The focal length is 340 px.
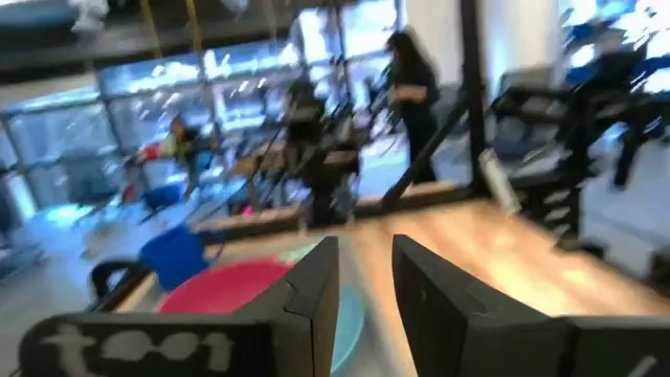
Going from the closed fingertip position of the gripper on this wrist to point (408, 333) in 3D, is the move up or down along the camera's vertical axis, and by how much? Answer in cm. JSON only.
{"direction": "down", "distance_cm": 1.9}

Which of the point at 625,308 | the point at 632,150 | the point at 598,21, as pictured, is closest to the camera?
the point at 625,308

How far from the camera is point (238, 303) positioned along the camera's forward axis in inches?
16.88

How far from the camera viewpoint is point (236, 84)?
160.47 inches

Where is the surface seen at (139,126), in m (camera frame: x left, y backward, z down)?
(2.456, -4.186, -0.818)

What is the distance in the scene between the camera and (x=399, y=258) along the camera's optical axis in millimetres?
95

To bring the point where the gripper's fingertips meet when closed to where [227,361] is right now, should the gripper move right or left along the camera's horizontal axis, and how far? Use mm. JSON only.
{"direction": "left", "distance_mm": 22}

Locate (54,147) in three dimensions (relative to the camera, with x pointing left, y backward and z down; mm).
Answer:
(3560, -4227, -566)

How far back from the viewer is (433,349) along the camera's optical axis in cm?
7.5

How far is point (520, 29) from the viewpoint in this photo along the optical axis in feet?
12.098

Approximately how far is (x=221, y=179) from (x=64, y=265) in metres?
1.823

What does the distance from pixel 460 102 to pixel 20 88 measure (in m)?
5.407

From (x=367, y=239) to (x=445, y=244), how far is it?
0.498 ft

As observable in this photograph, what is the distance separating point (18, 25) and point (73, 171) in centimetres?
171.6

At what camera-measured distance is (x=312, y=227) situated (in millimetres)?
764

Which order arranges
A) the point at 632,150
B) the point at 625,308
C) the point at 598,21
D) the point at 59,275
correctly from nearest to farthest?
the point at 625,308 < the point at 632,150 < the point at 59,275 < the point at 598,21

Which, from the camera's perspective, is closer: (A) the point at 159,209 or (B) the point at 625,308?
(B) the point at 625,308

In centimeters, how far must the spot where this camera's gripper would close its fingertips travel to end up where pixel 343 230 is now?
63.5

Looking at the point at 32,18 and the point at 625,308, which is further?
the point at 32,18

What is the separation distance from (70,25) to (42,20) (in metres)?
0.254

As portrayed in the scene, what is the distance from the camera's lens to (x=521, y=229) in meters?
0.607

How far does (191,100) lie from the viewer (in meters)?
4.118

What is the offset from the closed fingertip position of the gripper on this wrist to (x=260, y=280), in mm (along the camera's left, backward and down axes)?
(109, -326, 94)

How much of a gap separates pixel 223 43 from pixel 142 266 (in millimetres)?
3934

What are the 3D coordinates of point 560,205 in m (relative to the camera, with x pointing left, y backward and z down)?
(-0.524, -0.790, 0.032)

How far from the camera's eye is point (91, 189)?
14.271ft

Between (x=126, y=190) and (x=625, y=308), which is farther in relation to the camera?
(x=126, y=190)
